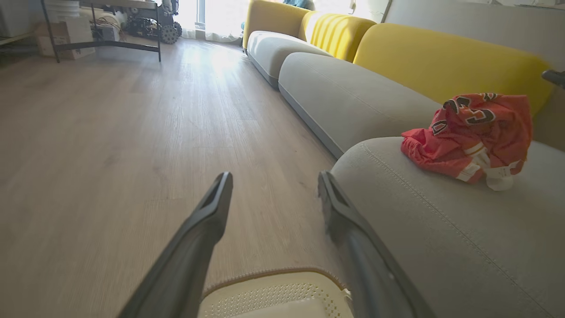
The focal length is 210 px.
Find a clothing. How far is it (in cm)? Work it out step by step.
Position in the image: (472, 133)
Edge pixels: (454, 178), (480, 93)
Apparent span = sqrt((480 - 454)**2 + (178 - 93)**2) = 89 px
Actual span ~ 16.7 cm
Distance from the camera = focal length * actual span / apparent span = 210 * 16.7 / 89 = 39.4 cm
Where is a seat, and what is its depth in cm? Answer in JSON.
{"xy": [441, 230], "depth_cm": 36.2}
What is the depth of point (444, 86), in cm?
114.0
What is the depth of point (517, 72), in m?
0.873
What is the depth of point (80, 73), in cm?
143.7
